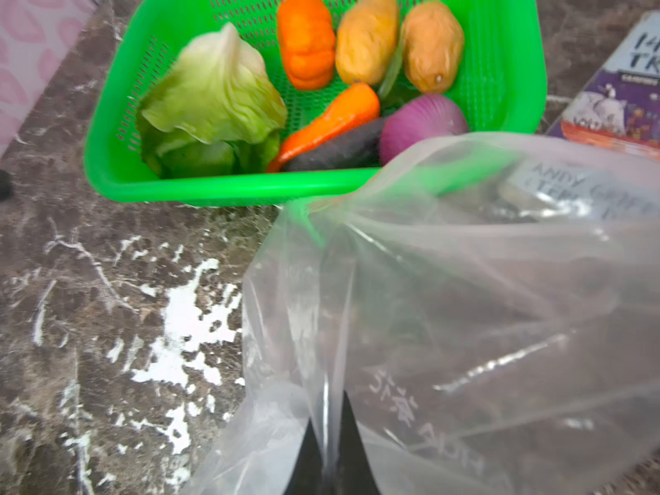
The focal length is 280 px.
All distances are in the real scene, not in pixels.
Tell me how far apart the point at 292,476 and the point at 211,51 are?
0.318 m

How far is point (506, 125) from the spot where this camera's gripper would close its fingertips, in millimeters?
179

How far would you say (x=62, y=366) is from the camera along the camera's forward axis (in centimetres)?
31.6

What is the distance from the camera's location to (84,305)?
333 mm

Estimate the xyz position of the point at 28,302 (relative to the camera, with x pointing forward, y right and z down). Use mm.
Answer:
(358, -391, 67)

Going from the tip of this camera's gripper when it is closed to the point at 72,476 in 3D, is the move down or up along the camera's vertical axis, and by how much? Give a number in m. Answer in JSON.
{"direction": "down", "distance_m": 0.163}

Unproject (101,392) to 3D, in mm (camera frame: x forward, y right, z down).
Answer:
(294, -244, 144)

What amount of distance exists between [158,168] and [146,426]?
0.237 m

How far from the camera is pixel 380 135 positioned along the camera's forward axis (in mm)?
240

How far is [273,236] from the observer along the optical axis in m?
0.291

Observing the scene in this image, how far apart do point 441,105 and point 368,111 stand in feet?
0.240

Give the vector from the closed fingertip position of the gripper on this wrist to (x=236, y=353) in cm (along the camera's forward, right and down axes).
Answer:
(17.5, -9.0, 4.5)

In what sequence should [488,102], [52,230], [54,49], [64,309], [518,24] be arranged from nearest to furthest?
[518,24], [488,102], [64,309], [52,230], [54,49]

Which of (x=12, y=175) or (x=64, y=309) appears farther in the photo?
(x=12, y=175)

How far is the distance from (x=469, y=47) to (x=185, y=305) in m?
0.369

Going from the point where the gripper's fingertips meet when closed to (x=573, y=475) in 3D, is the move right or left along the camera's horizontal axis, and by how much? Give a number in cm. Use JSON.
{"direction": "right", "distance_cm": 16.3}

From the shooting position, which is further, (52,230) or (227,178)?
(52,230)

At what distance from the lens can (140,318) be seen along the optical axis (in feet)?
1.011

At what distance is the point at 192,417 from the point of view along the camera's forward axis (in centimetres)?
26.2

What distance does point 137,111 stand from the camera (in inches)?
9.19

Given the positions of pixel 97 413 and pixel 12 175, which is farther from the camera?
pixel 12 175

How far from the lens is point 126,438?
27.2 cm

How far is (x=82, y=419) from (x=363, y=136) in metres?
0.395

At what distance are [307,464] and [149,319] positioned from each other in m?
0.310

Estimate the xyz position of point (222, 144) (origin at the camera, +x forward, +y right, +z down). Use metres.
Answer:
(0.256, -0.099, -0.089)

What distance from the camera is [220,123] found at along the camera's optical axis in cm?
23.3

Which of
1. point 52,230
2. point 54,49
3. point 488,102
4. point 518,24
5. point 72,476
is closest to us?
point 518,24
